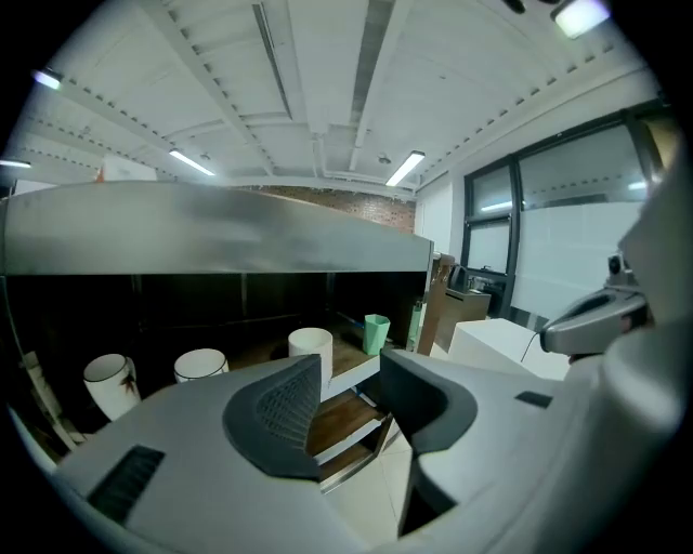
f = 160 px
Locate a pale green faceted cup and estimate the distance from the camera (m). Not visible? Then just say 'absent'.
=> column 375, row 331, 0.38 m
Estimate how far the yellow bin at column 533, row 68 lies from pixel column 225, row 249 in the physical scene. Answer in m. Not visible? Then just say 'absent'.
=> absent
